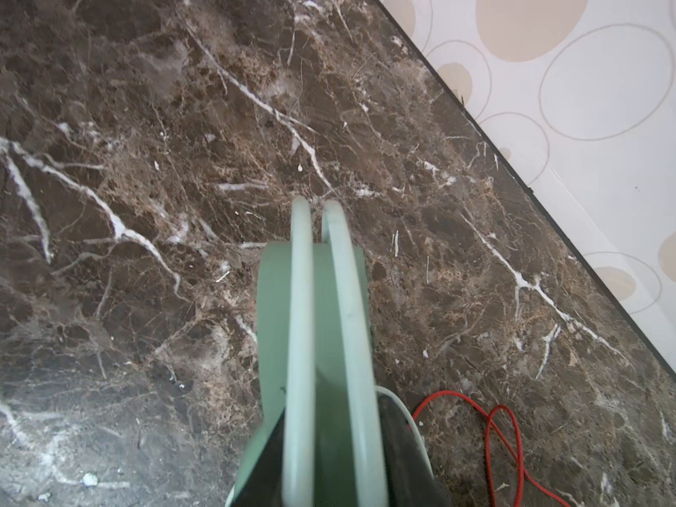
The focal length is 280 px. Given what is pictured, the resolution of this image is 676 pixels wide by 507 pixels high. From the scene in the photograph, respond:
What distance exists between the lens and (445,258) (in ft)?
0.994

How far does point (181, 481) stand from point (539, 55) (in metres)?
0.491

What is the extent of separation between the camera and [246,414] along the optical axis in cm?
22.1

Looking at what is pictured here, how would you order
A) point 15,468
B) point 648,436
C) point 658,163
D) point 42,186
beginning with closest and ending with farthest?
point 15,468
point 42,186
point 658,163
point 648,436

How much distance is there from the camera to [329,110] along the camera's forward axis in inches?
11.75

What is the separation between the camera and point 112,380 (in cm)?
20.1

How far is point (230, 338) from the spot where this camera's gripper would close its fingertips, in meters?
0.159

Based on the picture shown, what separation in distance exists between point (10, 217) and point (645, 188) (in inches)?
22.91

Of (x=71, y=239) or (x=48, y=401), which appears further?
(x=71, y=239)

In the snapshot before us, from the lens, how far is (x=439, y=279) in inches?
11.66

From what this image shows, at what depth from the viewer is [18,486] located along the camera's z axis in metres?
0.178

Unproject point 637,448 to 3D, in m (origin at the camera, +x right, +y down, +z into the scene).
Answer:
(0.345, 0.210, 0.327)

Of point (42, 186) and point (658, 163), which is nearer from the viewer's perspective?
point (42, 186)

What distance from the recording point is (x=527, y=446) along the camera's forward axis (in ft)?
0.940

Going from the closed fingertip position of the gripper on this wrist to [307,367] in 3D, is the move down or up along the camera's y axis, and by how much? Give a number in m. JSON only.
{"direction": "up", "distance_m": 0.024}

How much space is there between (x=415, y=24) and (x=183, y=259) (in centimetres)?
39.0

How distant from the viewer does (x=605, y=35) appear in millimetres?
263

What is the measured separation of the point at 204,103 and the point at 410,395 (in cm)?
31.5

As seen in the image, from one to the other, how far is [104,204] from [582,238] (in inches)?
21.19

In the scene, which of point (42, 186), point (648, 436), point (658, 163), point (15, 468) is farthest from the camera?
point (648, 436)

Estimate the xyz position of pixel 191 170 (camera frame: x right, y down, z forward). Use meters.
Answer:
(-0.126, -0.067, 0.246)

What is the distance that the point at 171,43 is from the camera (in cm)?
26.3

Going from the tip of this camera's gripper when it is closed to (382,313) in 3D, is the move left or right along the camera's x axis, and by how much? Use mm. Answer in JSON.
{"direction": "right", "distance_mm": 43}

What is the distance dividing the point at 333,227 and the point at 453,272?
0.805 feet

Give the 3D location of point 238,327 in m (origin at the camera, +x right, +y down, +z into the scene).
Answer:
(-0.080, 0.056, 0.231)

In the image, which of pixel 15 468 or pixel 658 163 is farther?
pixel 658 163

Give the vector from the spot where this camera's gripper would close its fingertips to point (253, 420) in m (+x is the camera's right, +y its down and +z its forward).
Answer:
(-0.065, 0.071, 0.126)
